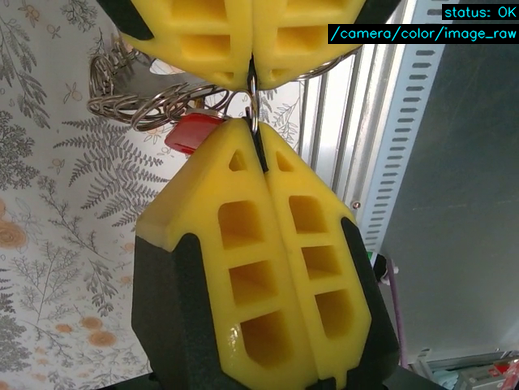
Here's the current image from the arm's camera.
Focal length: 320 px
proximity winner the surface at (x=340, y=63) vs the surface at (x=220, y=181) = surface at (x=220, y=181)
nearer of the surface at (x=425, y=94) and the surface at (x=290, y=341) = surface at (x=290, y=341)
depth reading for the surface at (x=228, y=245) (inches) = 2.6
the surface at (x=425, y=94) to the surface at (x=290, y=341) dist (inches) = 13.0
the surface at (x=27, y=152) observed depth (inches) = 11.7
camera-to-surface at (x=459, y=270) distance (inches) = 19.2
